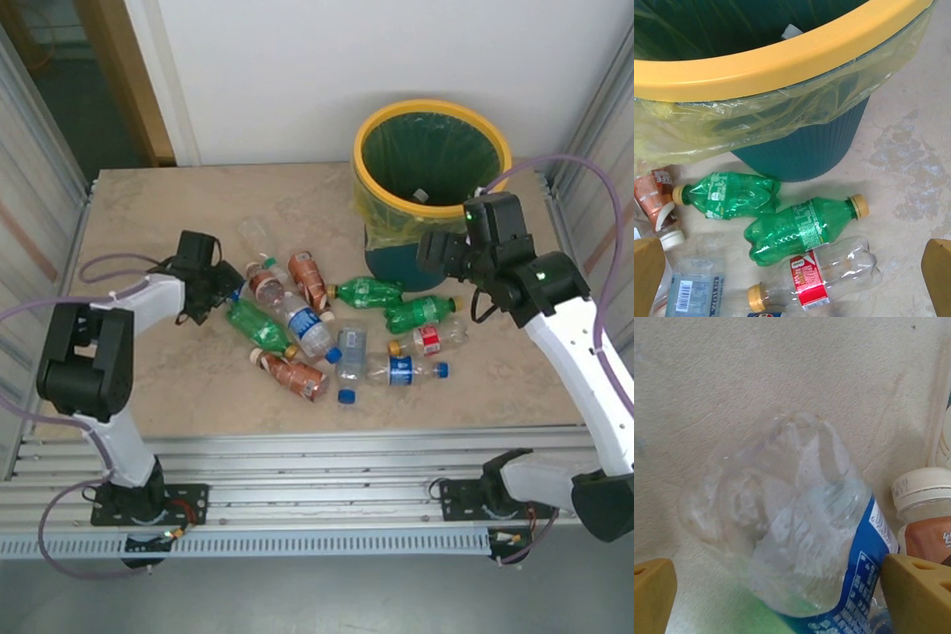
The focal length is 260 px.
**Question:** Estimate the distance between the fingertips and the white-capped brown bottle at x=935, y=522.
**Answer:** about 3.1 inches

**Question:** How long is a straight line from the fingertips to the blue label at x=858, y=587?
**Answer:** about 1.1 inches

